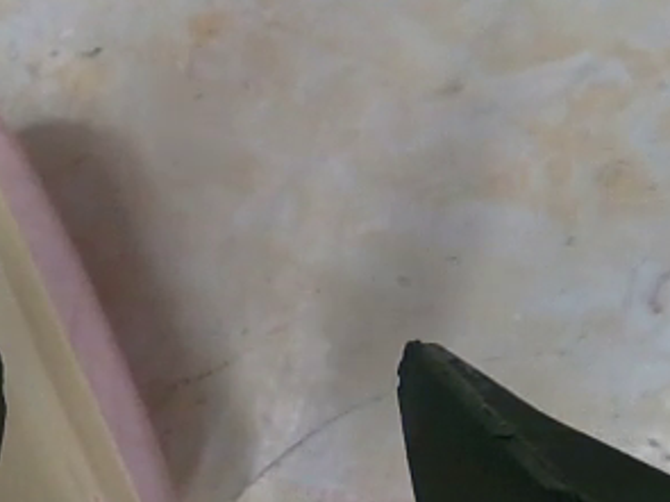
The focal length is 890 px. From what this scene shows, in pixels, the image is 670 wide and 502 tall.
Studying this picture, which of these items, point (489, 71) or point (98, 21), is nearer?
point (489, 71)

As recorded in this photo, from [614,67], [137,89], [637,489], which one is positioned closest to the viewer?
[637,489]

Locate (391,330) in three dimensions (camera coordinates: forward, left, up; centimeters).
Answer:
(28.5, -1.7, -2.5)

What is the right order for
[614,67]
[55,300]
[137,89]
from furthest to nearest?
[137,89] > [614,67] > [55,300]

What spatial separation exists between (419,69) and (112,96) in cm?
10.3

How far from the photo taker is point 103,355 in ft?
0.815

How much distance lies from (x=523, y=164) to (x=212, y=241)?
3.98 inches

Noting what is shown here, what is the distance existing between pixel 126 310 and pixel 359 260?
8.2 centimetres

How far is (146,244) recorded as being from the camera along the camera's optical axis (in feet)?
0.974

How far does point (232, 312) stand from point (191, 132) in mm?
61

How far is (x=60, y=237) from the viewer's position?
0.830 feet

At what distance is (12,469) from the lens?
0.296 metres

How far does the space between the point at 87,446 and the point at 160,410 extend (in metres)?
0.028

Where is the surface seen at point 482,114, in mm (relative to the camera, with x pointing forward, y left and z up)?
(278, -44, 42)

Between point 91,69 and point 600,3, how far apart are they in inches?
6.45

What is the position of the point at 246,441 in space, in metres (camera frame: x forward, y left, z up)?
(0.294, 0.030, -0.063)

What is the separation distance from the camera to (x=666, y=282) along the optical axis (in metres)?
0.271

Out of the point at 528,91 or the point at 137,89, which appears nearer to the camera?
the point at 528,91

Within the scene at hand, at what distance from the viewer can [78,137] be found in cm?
30.0

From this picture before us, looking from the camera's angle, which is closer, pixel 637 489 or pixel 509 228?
pixel 637 489

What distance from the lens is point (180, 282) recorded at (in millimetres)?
295

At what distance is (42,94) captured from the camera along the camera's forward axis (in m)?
0.301

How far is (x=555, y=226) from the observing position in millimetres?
275
